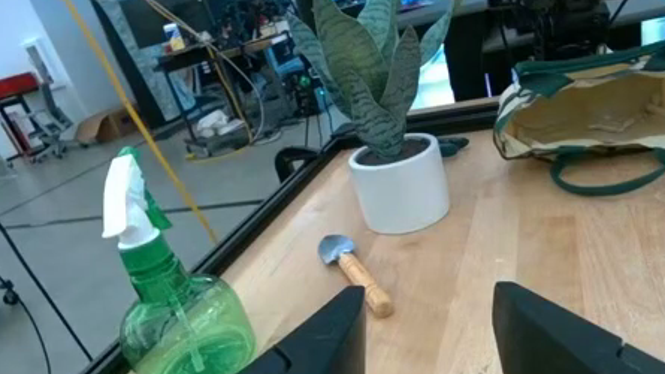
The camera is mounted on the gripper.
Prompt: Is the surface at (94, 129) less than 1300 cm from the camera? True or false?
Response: true

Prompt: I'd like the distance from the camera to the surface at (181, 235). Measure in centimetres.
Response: about 304.5 cm

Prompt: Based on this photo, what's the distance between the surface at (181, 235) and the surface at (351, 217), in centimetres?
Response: about 267.8 cm

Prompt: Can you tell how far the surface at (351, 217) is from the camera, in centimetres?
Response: about 55.0 cm

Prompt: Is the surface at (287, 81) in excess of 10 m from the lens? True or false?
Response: false

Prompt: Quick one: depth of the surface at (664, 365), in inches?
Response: about 2.4 in

